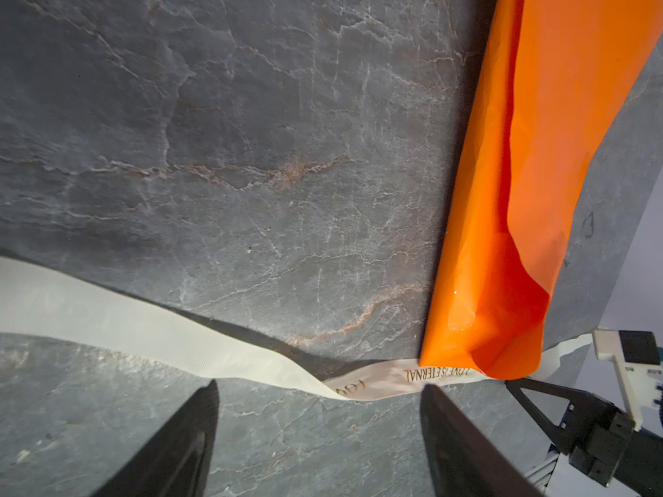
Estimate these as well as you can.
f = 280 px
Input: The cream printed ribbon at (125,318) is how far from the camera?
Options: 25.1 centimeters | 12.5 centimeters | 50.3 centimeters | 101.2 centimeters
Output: 12.5 centimeters
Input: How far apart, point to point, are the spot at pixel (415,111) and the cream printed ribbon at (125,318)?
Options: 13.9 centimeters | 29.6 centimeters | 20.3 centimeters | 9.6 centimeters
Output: 20.3 centimeters
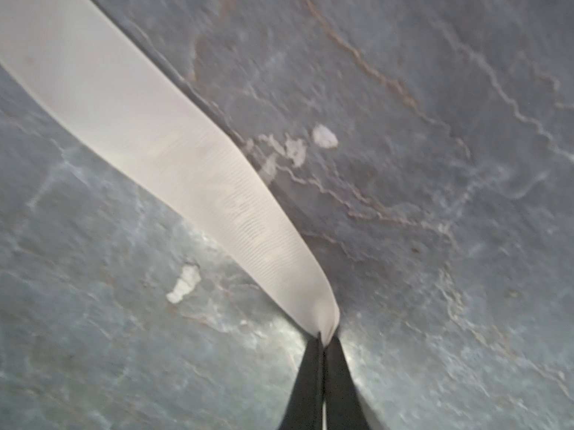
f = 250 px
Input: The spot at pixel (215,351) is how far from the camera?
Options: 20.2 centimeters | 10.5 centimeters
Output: 10.5 centimeters
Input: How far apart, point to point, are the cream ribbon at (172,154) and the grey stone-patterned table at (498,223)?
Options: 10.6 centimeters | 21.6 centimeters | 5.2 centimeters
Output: 10.6 centimeters
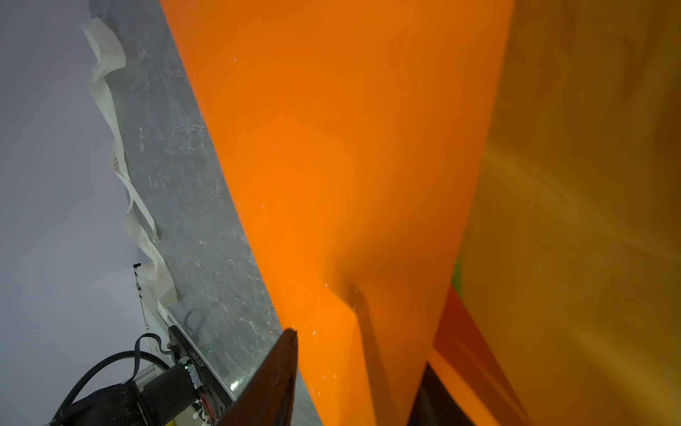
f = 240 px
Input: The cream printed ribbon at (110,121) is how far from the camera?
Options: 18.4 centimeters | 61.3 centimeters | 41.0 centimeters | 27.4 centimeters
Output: 41.0 centimeters
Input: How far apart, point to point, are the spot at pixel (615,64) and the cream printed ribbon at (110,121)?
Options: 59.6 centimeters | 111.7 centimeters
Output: 59.6 centimeters
